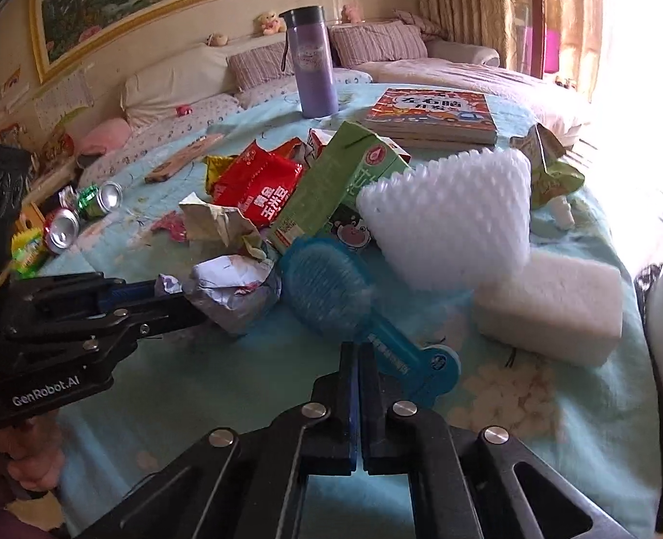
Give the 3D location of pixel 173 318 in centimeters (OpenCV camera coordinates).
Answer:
(-7.9, 2.4, 13.3)

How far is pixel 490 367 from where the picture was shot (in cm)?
13.1

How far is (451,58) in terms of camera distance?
5.510 ft

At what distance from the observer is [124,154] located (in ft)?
3.972

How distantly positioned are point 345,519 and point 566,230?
250 millimetres

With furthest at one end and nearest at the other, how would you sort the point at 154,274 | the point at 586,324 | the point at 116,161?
the point at 116,161
the point at 154,274
the point at 586,324

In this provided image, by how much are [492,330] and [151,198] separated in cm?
42.6

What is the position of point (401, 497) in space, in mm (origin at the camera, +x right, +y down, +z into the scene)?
(26, 91, 91)

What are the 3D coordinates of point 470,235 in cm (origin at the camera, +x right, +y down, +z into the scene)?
(5.9, -1.5, 11.7)

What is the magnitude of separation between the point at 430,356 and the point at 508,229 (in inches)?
2.70

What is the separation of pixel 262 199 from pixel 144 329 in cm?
12.1

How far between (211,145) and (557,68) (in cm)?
348.6

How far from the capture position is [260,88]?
4.941 feet

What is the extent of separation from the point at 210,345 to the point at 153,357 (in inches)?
1.86

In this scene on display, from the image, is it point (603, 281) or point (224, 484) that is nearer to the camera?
point (224, 484)

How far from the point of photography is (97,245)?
0.303 metres

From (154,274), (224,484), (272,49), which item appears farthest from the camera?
(272,49)

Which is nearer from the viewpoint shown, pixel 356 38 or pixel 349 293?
pixel 349 293

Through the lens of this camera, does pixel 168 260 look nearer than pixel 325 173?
No

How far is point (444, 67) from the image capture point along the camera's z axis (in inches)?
55.62

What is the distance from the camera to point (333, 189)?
0.159 meters

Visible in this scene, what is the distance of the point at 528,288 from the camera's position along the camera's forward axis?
0.121m

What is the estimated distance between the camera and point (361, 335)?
140mm
